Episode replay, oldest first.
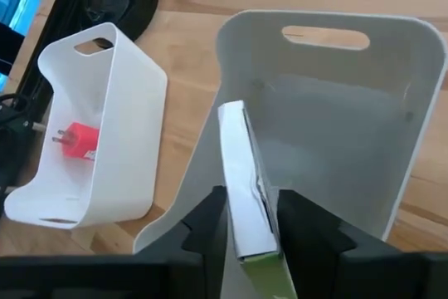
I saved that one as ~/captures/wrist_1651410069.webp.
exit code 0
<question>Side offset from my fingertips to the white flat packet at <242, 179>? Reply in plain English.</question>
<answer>For the white flat packet at <242, 179>: 0.2 inches to the left.</answer>
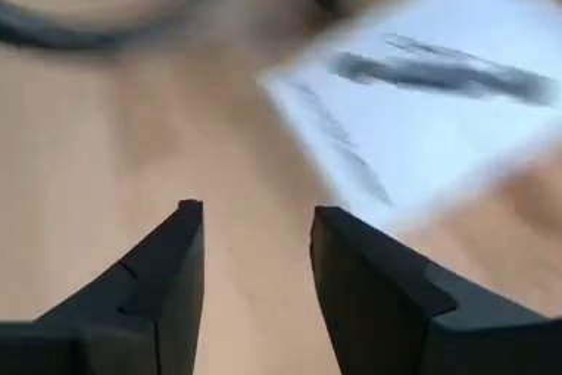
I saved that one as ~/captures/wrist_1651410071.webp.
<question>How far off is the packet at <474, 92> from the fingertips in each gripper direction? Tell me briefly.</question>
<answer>3.9 inches to the right, 0.1 inches up and 3.9 inches forward.</answer>
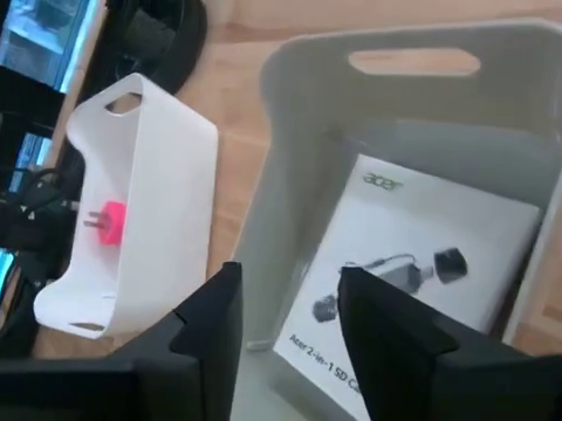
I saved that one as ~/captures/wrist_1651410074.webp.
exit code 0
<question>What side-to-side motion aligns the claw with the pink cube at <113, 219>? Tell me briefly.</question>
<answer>Probably 5.7 inches to the left.</answer>
